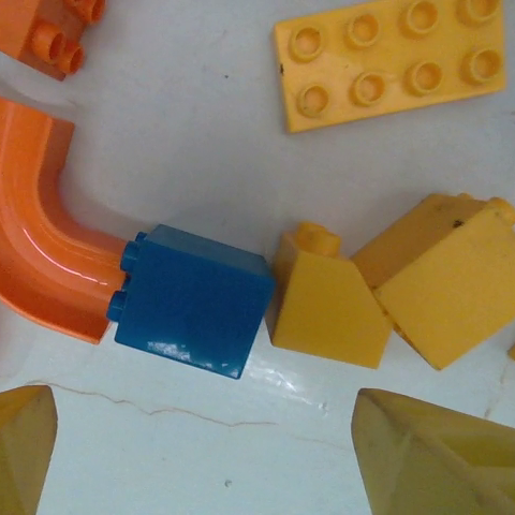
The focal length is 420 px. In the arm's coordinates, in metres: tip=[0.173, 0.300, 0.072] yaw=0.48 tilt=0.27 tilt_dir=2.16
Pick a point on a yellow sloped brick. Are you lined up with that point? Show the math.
Yellow sloped brick: pixel (326, 306)
Going straight down, the gripper lands at: (209, 357)
Error right in the image ≈ 0.032 m
Error up in the image ≈ 0.016 m
Image right, in the arm's axes = (cos(yaw), sin(yaw)) = (cos(0.48), sin(0.48)) = (0.887, 0.462)
Image up, in the arm's axes = (-sin(yaw), cos(yaw)) = (-0.462, 0.887)
Move = error right * image right + error up * image up = 0.032 * (0.887, 0.462) + 0.016 * (-0.462, 0.887) = (0.021, 0.029) m
Target = tip + move = (0.173, 0.300) + (0.021, 0.029) = (0.194, 0.329) m
Length of the move = sqrt(0.021^2 + 0.029^2) = 0.036 m
Lined up (within 0.02 m)? 0.036 >= 0.02, so no
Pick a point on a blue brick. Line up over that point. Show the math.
Blue brick: pixel (192, 311)
Going straight down, the gripper lands at: (209, 357)
Error right in the image ≈ -0.005 m
Error up in the image ≈ 0.014 m
Image right, in the arm's axes = (cos(yaw), sin(yaw)) = (cos(0.48), sin(0.48)) = (0.887, 0.462)
Image up, in the arm's axes = (-sin(yaw), cos(yaw)) = (-0.462, 0.887)
Move = error right * image right + error up * image up = -0.005 * (0.887, 0.462) + 0.014 * (-0.462, 0.887) = (-0.011, 0.010) m
Target = tip + move = (0.173, 0.300) + (-0.011, 0.010) = (0.162, 0.310) m
Length of the move = sqrt((-0.011)^2 + 0.010^2) = 0.015 m
Lined up already (within 0.02 m)? 0.015 < 0.02, so yes
